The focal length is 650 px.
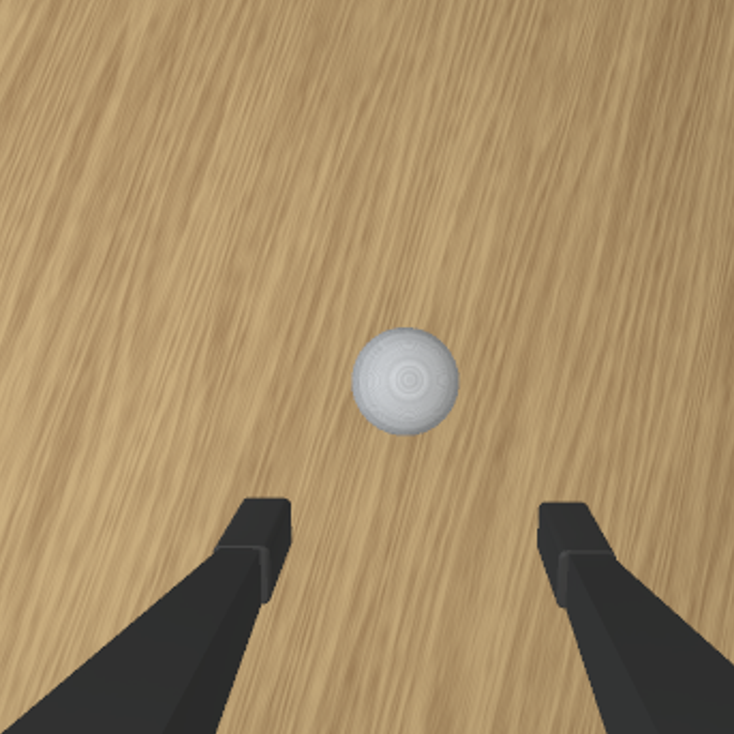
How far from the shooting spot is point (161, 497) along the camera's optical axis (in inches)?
10.92

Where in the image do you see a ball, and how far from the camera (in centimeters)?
(405, 381), 23.8 centimeters

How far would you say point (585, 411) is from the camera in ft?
0.921

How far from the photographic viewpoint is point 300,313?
0.281 m

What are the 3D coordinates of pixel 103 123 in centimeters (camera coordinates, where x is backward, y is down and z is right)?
(-28.4, -10.7, -11.5)

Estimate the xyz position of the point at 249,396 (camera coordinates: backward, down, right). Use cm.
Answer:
(-27.9, 1.2, -4.9)

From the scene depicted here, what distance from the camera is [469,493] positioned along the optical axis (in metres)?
0.279

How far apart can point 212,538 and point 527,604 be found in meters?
0.133

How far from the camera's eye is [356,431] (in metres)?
0.279

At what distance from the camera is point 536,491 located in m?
0.279

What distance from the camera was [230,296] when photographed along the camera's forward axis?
28.1 centimetres

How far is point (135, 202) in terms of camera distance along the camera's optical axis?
28.3 cm

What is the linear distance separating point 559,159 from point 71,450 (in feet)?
0.805
